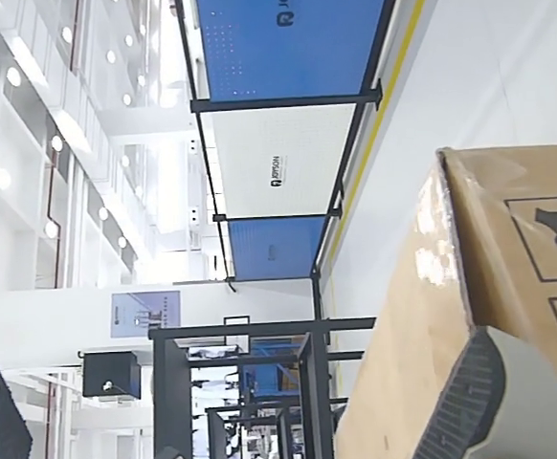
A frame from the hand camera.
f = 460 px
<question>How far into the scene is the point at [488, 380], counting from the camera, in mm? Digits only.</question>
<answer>88</answer>
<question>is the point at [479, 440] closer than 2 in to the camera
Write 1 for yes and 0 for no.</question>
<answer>0</answer>
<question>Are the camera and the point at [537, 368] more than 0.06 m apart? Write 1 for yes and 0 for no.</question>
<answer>1</answer>
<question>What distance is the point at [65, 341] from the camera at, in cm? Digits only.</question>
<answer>355.3</answer>
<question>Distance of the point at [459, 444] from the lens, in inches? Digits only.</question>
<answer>3.3</answer>
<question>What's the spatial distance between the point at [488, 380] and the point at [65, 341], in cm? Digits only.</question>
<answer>400.6</answer>
